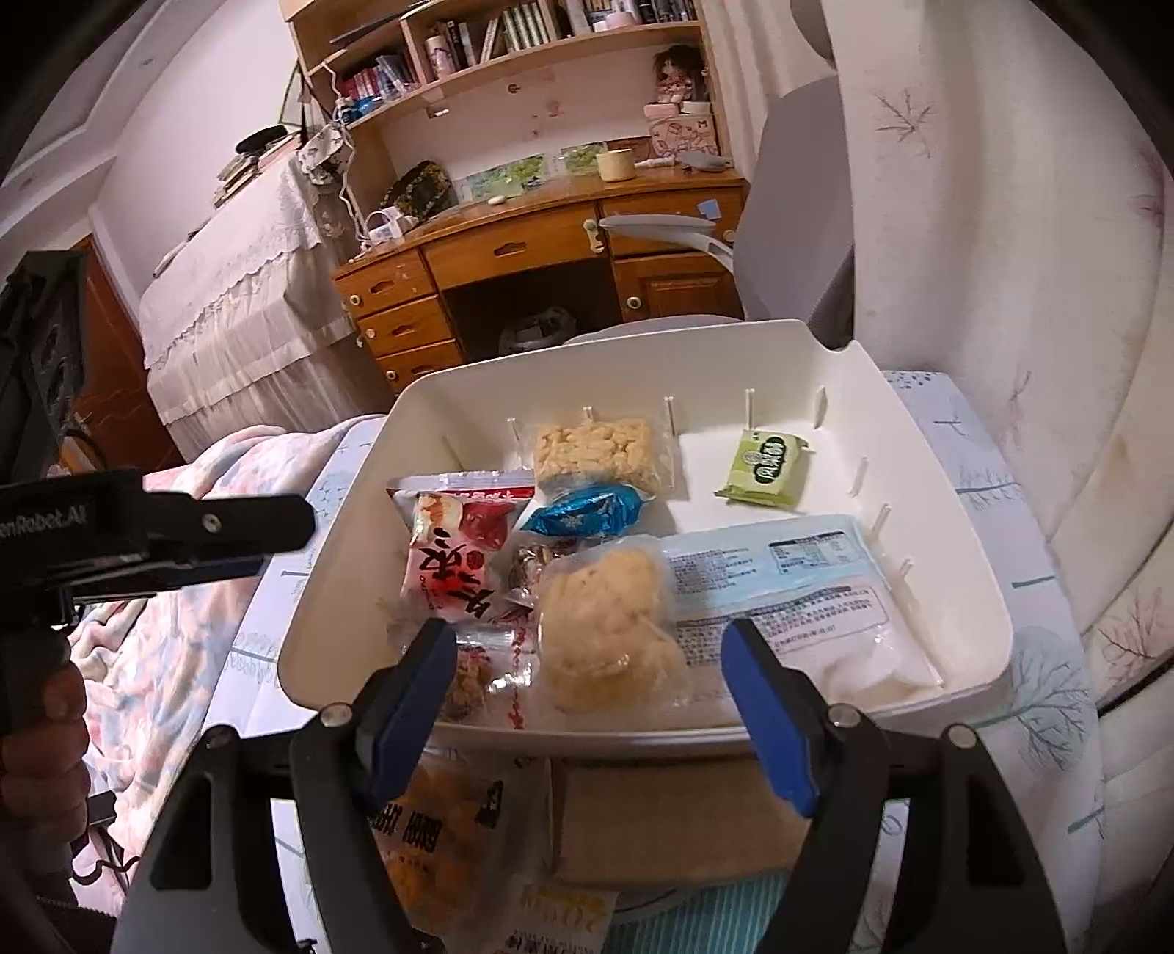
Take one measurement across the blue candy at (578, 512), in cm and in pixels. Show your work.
True size ≈ 6.5 cm
Opposite edges: (532, 512), (640, 512)
Size in the image = 640 - 532 = 108 px
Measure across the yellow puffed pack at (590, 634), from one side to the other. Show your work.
True size ≈ 5.6 cm
Opposite edges: (537, 644), (672, 620)
Size in the image = √((672 - 537)² + (644 - 620)²) = 137 px
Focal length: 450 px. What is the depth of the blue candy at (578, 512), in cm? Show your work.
Depth = focal length × true size / size in the image = 450 × 6.5 / 108 = 27.1 cm
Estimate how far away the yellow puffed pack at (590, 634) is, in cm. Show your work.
Depth = focal length × true size / size in the image = 450 × 5.6 / 137 = 18.4 cm
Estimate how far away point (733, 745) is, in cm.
13.3
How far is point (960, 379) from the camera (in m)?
0.291
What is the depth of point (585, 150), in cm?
112.5
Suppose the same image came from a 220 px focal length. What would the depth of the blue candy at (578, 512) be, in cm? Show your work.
Depth = focal length × true size / size in the image = 220 × 6.5 / 108 = 13.2 cm
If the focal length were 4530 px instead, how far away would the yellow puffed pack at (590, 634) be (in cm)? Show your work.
Depth = focal length × true size / size in the image = 4530 × 5.6 / 137 = 185.2 cm
